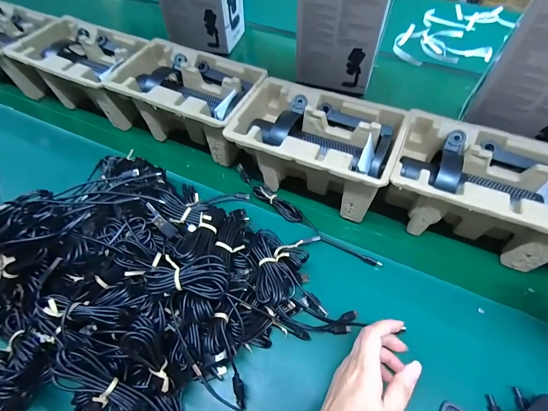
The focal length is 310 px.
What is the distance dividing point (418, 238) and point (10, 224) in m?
0.495

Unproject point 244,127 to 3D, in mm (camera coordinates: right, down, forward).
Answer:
(-43, -114, 449)

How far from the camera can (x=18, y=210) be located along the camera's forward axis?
319 mm

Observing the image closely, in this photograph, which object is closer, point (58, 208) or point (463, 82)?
point (58, 208)

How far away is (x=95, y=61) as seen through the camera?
59.0cm

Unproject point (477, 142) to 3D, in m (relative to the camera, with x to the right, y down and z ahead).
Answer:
(0.279, -0.087, 0.422)

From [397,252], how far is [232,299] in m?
0.259

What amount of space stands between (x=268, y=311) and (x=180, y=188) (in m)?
0.240

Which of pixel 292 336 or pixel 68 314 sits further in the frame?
pixel 292 336

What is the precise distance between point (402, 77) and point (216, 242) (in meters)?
0.591

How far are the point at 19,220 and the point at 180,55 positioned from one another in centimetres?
36.2

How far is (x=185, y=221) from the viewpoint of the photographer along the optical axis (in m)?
0.382

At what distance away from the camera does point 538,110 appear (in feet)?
1.467

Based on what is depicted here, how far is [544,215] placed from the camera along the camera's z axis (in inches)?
13.30

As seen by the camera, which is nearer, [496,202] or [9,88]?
[496,202]

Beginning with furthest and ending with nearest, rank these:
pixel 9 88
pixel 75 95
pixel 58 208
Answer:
pixel 9 88, pixel 75 95, pixel 58 208

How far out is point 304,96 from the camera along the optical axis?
46.0 centimetres

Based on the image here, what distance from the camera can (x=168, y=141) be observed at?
1.856 ft

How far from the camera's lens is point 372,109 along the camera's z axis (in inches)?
17.45

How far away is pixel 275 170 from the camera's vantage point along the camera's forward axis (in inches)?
17.36

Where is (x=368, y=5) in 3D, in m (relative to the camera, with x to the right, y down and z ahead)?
(0.153, -0.324, 0.504)

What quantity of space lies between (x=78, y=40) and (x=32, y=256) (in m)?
0.465

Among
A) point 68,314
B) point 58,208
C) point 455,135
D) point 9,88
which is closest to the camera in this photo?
point 68,314
